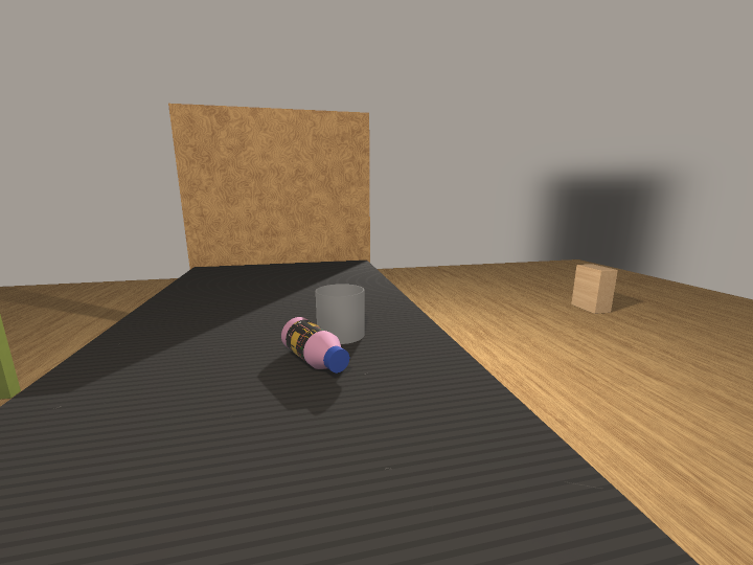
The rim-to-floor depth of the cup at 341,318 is 2.9 inches.
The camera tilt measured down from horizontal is 14 degrees.
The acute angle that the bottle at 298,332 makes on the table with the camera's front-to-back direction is 38 degrees.
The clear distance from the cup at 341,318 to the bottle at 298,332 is 0.7 inches.
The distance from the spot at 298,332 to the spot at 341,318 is 3.1 inches.
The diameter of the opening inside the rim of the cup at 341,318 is 2.9 inches.
